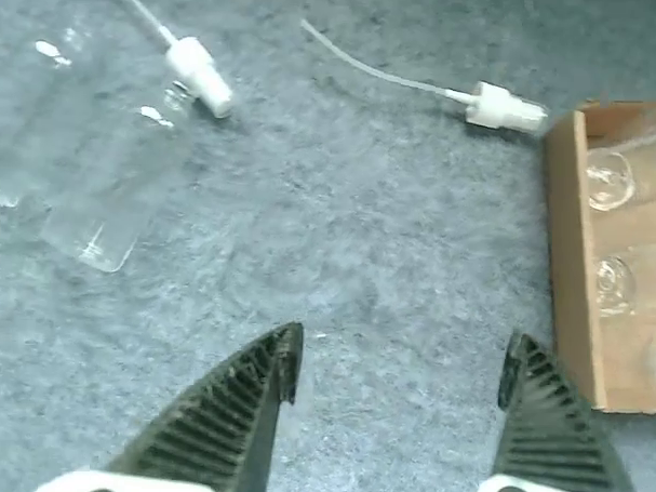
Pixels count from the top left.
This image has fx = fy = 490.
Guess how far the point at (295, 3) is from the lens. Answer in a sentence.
Looking through the camera, the point at (295, 3) is about 12 inches away.
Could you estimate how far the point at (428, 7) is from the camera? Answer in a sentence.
The distance from the camera to the point at (428, 7) comes out to 12 inches.
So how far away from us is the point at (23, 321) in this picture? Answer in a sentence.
From where the picture was taken, the point at (23, 321) is about 11 inches away.
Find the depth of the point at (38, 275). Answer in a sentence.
From the viewpoint of this photo, the point at (38, 275) is 11 inches away.
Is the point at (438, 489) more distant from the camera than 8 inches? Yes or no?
yes
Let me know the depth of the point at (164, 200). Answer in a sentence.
The distance between the lens and the point at (164, 200) is 11 inches.
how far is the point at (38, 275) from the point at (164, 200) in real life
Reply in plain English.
Straight-line distance, the point at (164, 200) to the point at (38, 275): 3 inches.
